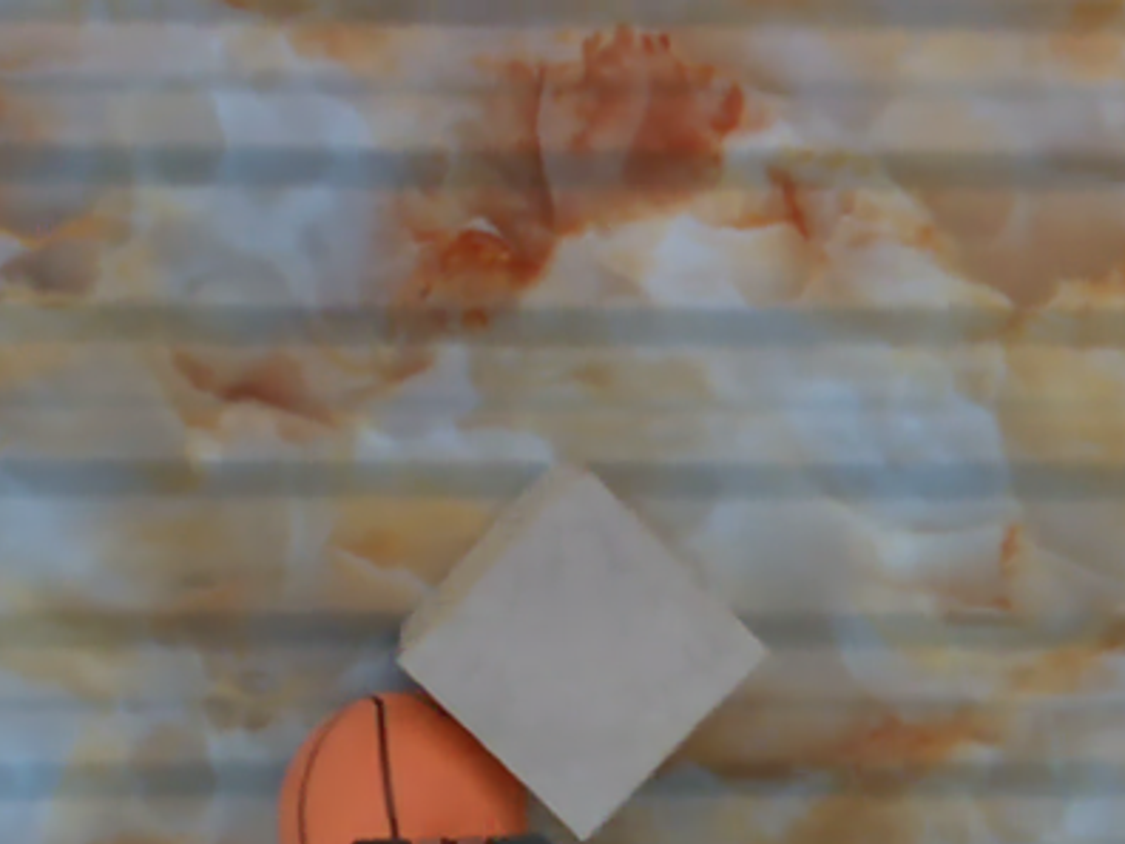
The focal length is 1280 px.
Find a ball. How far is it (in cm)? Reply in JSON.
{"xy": [396, 777], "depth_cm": 28.8}
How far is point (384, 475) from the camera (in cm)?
33.6
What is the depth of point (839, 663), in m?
0.342
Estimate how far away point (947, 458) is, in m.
0.339
